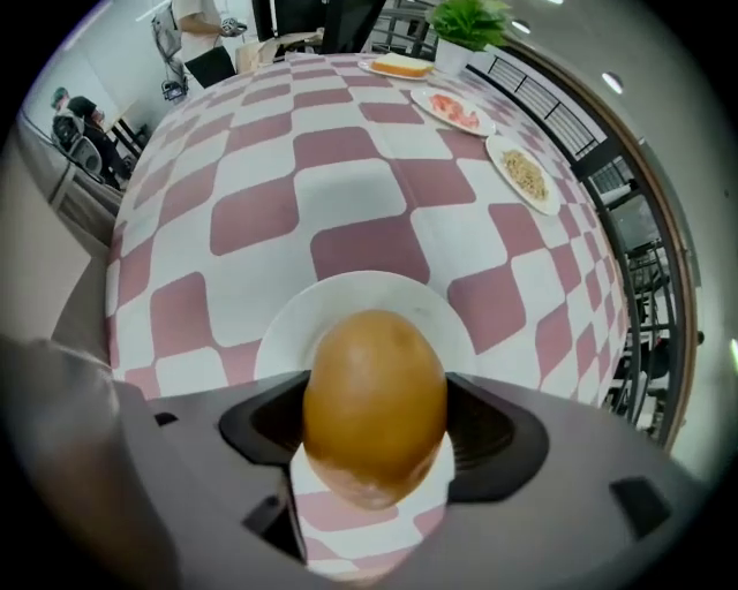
Depth of the surface at 504,375 from the viewer in millimeters? Answer: 121 mm
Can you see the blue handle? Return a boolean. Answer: false
Estimate the camera's range to the surface at 418,222. In millimeters, please. Answer: 142 mm
Can the camera see the white plate right now? Return a boolean. Answer: true
Locate any food with one point. Answer: 375,396
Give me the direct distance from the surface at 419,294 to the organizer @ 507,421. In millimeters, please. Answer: not in this picture
